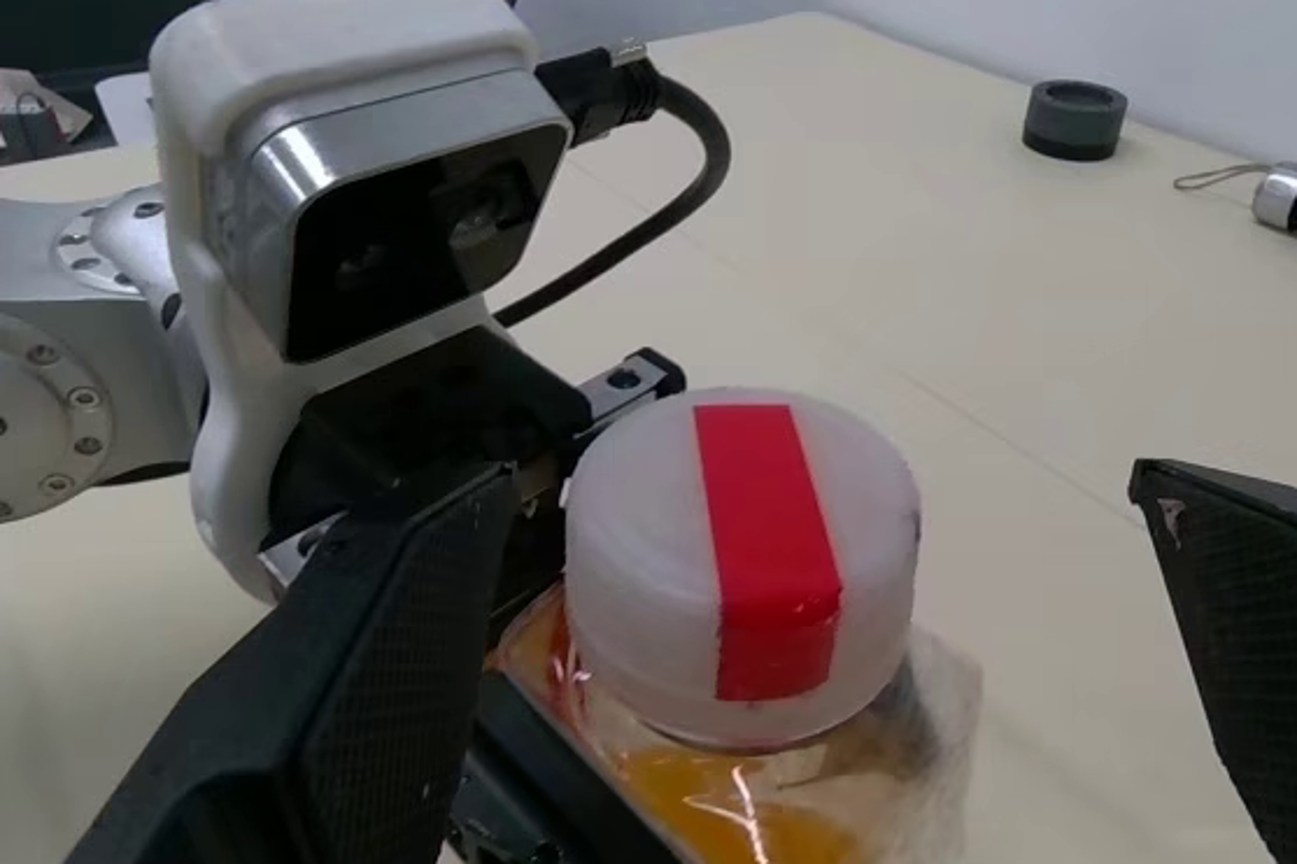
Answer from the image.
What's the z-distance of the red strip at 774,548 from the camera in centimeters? 9.2 centimeters
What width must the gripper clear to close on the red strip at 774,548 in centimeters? 1.2 centimeters
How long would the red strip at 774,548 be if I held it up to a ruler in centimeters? 3.4 centimeters
